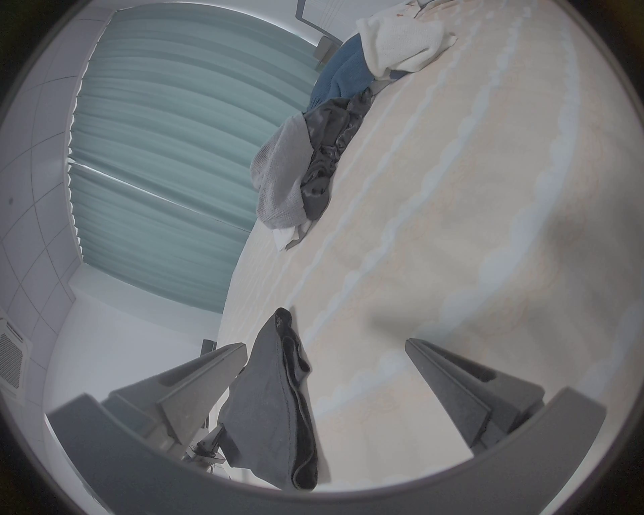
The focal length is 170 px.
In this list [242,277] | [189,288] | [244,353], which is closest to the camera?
[244,353]

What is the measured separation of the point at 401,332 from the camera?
0.328ft

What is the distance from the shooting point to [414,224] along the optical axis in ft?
0.389

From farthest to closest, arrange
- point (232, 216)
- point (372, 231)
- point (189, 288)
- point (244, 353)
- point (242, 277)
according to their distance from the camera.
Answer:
point (189, 288) > point (232, 216) > point (242, 277) > point (372, 231) > point (244, 353)

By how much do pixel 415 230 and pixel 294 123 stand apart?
265 millimetres

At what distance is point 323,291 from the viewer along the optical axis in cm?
19.0

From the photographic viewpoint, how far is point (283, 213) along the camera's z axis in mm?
246

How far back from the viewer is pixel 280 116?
1091 mm

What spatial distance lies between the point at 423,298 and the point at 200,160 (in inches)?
67.79

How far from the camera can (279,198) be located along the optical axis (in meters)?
0.248

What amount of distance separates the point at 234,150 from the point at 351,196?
57.23 inches

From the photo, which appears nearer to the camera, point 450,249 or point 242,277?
point 450,249

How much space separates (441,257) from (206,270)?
2308 millimetres

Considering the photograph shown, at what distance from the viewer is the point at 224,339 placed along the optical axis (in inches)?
31.07

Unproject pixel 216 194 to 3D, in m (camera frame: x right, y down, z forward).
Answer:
(-0.953, -0.569, 1.376)

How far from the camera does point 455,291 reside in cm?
8.0

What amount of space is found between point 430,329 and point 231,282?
5.067 feet

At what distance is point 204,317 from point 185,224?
1485 mm

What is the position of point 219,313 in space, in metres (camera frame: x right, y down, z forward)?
(-1.587, 0.863, 2.396)

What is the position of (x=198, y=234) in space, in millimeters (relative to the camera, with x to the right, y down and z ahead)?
(-1289, -241, 1577)

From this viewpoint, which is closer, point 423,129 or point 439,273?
point 439,273

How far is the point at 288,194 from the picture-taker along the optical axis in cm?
25.4
